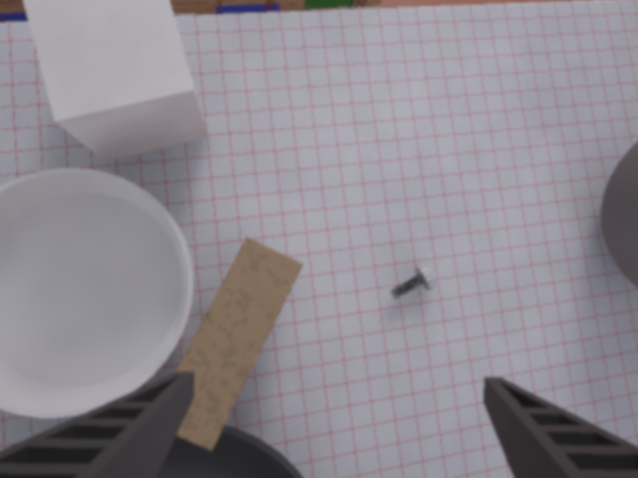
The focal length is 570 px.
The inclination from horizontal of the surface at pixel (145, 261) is 0 deg.
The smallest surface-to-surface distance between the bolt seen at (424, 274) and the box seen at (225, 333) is 52 millimeters.
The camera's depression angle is 82 deg.
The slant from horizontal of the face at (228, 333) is 0 deg.
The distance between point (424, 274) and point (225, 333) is 121 millimeters.
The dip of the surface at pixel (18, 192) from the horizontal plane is 78 deg.
